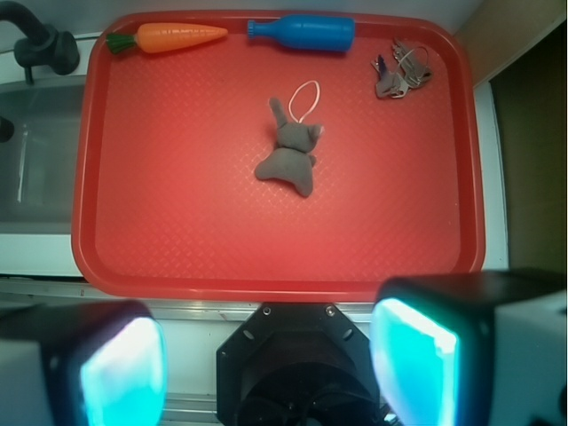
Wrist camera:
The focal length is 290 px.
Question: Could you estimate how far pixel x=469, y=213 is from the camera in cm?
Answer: 29.1

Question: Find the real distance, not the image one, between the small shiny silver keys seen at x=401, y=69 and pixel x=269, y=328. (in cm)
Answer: 30.7

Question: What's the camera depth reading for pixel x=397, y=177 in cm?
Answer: 30.4

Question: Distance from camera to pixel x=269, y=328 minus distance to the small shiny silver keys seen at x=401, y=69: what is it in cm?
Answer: -5.3

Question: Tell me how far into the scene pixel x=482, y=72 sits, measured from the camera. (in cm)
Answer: 28.0

